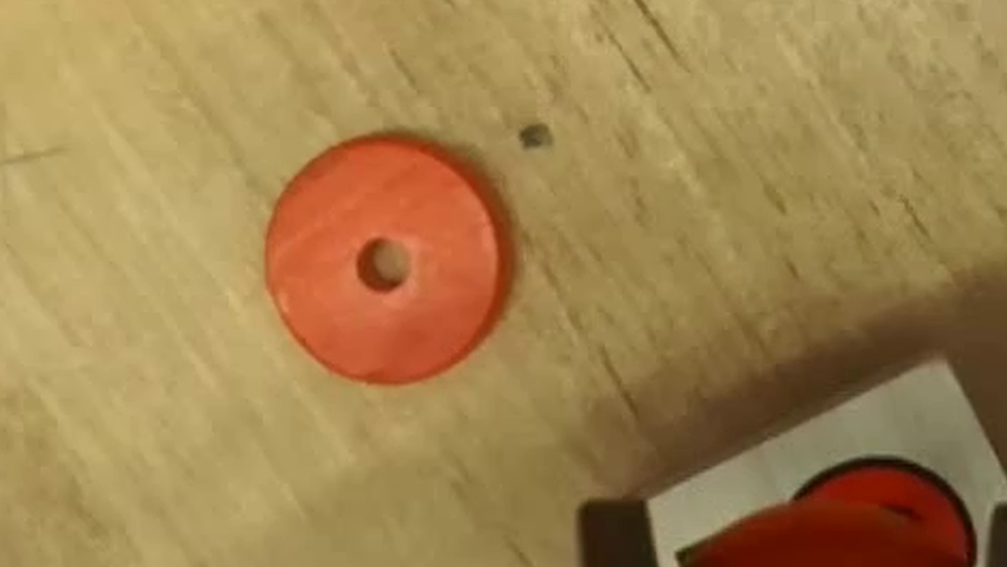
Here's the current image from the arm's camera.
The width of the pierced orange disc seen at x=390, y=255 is 0.036 metres.
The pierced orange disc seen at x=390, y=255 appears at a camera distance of 0.238 metres.
